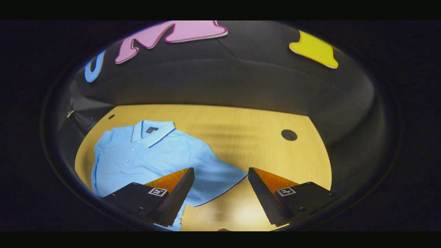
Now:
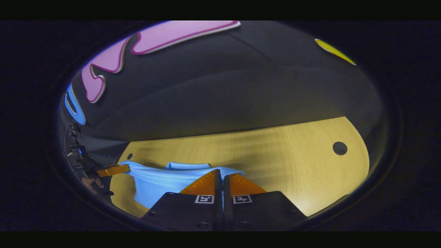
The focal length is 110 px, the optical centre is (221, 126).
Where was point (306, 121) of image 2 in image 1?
[266, 110]
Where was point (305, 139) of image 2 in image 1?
[258, 122]
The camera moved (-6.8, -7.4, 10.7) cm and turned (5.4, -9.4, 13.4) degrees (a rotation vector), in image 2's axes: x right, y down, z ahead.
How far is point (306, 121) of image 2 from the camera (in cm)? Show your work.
Match in image 1: (266, 110)
Lens distortion: too large to triangulate
Depth ~ 33.0 cm
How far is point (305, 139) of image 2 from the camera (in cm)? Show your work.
Match in image 1: (258, 122)
Lens distortion: too large to triangulate
Depth ~ 28.2 cm
